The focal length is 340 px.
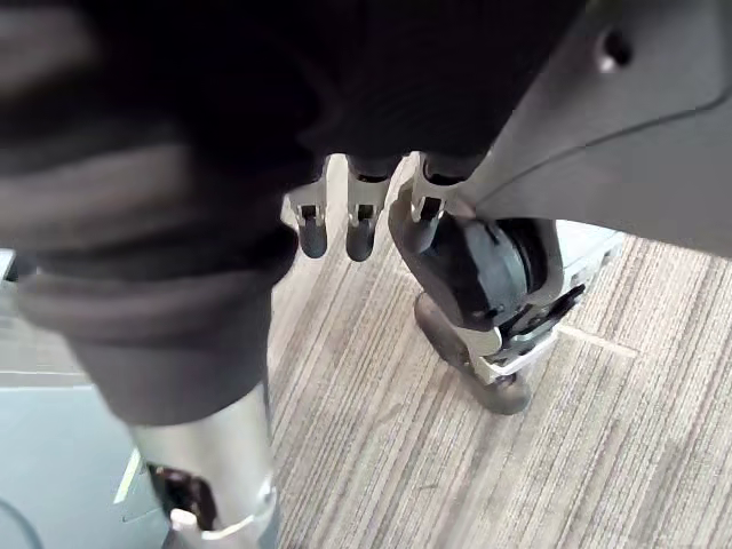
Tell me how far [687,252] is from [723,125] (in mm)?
486

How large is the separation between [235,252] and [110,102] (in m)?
0.024

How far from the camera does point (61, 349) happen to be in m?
0.435

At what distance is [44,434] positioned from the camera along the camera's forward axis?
296mm

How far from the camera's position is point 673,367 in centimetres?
40.2

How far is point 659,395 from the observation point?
0.401m

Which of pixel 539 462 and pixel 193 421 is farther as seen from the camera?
pixel 539 462

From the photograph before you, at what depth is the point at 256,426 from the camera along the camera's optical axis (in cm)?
7.4

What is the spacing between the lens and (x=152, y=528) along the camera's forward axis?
418mm

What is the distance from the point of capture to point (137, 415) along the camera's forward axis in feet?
0.199

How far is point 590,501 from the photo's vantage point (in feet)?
1.305

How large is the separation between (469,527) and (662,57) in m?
0.491

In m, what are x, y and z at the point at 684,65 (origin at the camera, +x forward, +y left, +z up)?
(0.061, -0.059, 0.041)

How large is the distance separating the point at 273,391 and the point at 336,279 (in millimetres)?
187

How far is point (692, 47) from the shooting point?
5.8 centimetres

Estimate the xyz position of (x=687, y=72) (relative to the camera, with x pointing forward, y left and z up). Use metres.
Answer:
(0.062, -0.060, 0.040)

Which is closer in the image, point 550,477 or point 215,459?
point 215,459

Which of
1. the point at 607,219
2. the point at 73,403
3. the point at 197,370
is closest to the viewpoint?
the point at 197,370

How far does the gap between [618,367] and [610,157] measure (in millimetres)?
431

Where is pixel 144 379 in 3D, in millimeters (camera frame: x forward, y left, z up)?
(57, 35, -15)

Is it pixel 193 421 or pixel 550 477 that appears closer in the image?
pixel 193 421

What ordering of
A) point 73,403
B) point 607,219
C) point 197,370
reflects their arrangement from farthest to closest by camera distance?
1. point 73,403
2. point 607,219
3. point 197,370

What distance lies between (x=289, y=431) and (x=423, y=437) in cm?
18.4
